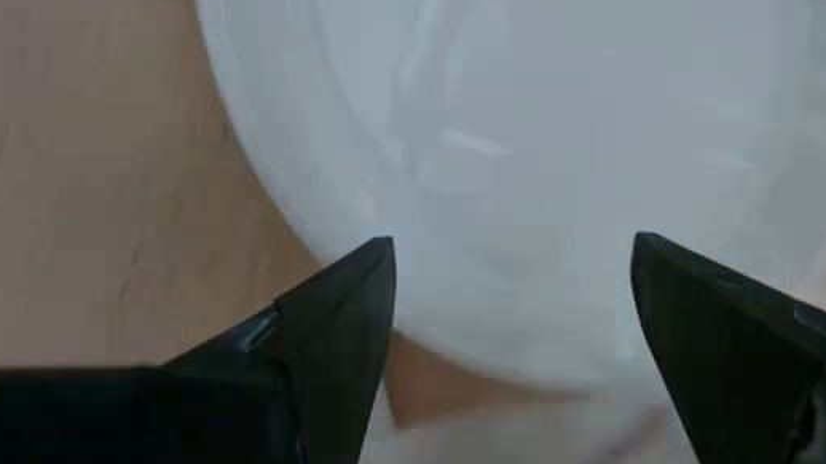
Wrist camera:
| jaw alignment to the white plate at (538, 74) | 1.3 centimeters right, 2.9 centimeters up |
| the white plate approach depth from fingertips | 7.1 centimeters |
